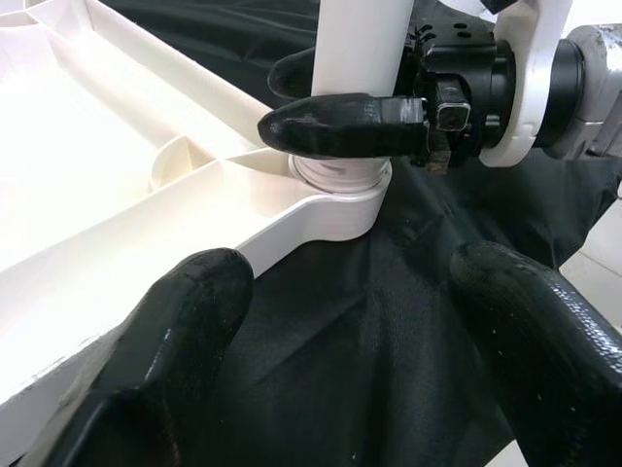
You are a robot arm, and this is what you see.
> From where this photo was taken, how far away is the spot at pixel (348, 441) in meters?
around 0.148 meters
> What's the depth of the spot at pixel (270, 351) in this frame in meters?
around 0.168 meters
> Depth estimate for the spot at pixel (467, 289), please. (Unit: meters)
around 0.088 meters
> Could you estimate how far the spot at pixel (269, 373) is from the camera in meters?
around 0.162 meters
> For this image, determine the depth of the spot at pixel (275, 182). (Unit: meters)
around 0.196 meters
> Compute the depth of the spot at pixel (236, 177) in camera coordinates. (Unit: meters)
around 0.197 meters
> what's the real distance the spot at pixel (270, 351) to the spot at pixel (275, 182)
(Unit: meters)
around 0.080 meters
